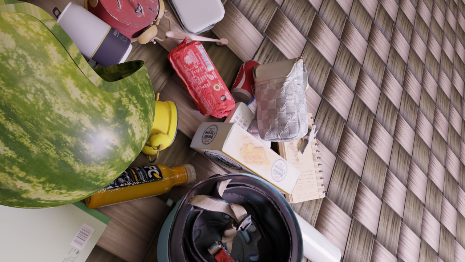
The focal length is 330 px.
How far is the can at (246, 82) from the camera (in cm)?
75.8
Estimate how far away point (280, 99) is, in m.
0.661
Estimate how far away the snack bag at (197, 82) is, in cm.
66.7
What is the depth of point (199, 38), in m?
0.692
